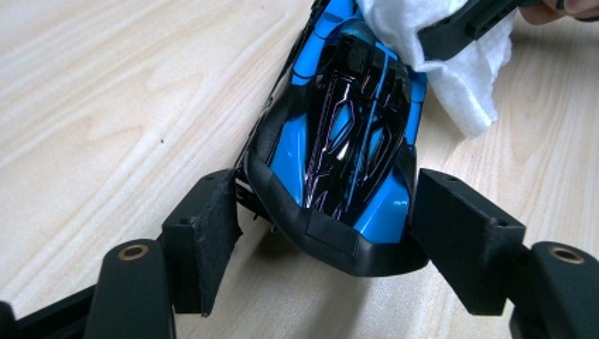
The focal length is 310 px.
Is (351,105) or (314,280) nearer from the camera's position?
(351,105)

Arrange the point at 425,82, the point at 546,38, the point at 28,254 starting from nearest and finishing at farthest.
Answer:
the point at 28,254 → the point at 425,82 → the point at 546,38

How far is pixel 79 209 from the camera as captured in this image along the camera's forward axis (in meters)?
0.119

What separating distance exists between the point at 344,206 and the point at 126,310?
0.191ft

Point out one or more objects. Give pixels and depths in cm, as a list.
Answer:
- car (346, 141): 9.5 cm

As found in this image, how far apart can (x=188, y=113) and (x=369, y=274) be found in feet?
0.366

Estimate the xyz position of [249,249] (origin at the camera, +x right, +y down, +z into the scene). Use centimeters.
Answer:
(-2.0, 3.2, 12.2)

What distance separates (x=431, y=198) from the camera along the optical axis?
84 mm

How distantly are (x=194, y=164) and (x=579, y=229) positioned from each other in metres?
0.186

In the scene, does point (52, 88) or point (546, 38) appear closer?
point (52, 88)

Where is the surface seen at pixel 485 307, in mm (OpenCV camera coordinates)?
(42, 31, 68)

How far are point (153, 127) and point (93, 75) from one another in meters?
0.044

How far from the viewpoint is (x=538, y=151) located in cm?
16.9

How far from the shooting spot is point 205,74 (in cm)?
16.1

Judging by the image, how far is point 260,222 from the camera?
12.7 cm

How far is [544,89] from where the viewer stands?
0.196 metres

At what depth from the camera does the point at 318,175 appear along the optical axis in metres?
0.088

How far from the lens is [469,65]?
13.9cm
